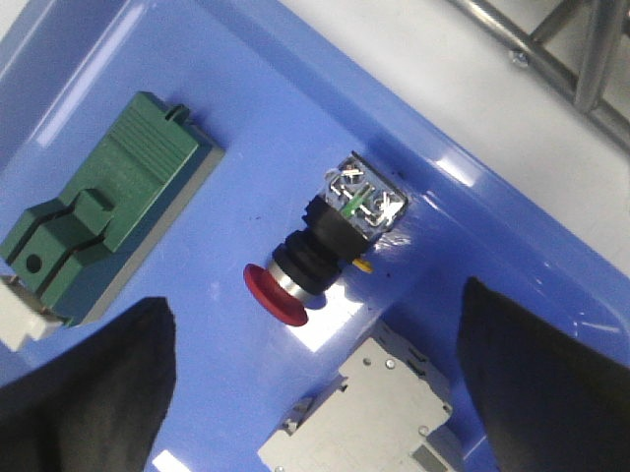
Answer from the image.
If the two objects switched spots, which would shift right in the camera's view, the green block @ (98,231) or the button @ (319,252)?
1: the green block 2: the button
1
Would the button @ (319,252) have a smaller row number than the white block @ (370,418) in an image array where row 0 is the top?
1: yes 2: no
1
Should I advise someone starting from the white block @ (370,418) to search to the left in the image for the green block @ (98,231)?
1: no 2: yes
2
